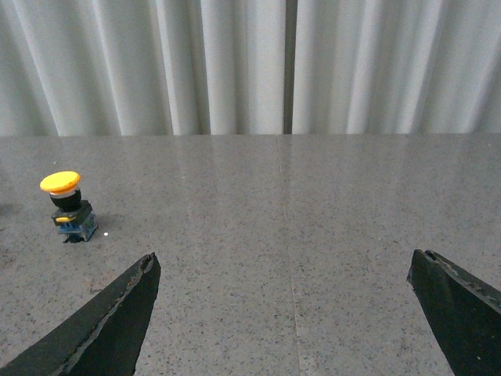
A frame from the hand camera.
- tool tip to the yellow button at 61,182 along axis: 215 millimetres
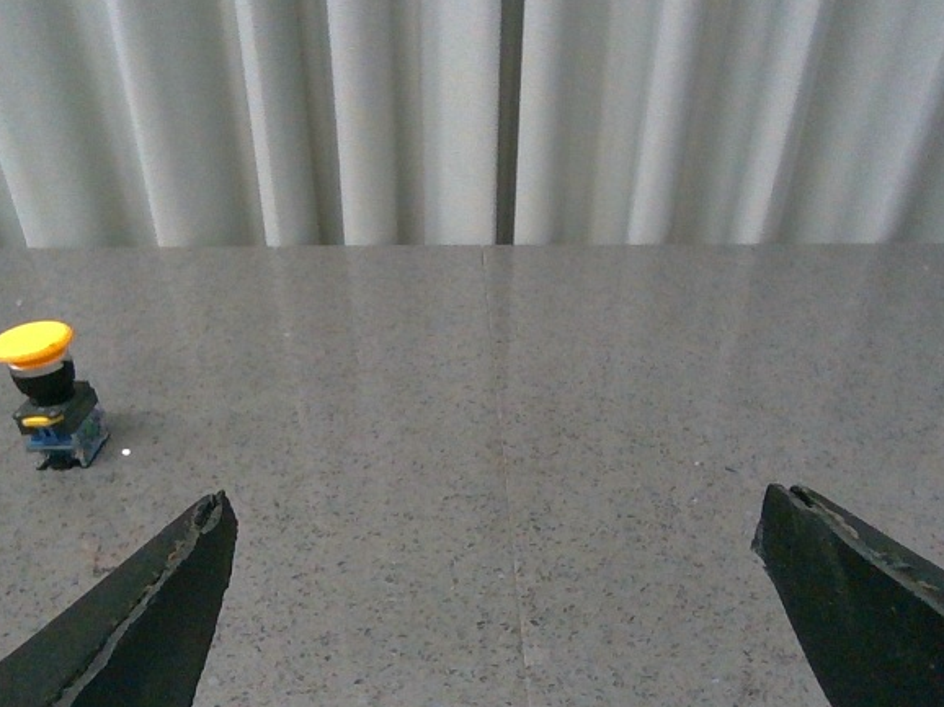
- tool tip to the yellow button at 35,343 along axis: 216 millimetres
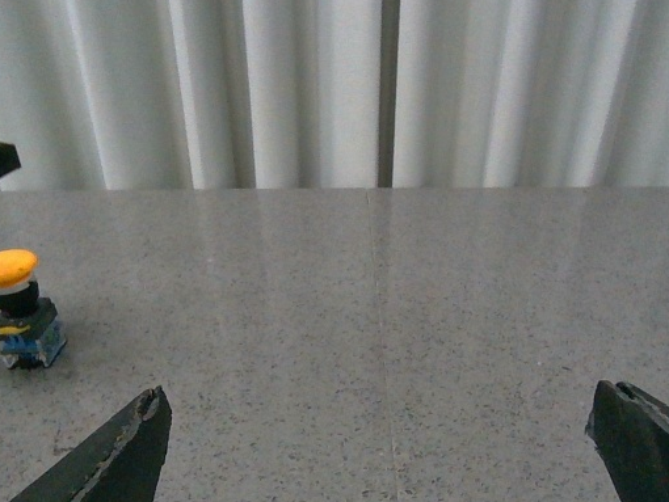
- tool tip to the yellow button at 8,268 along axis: 215 millimetres
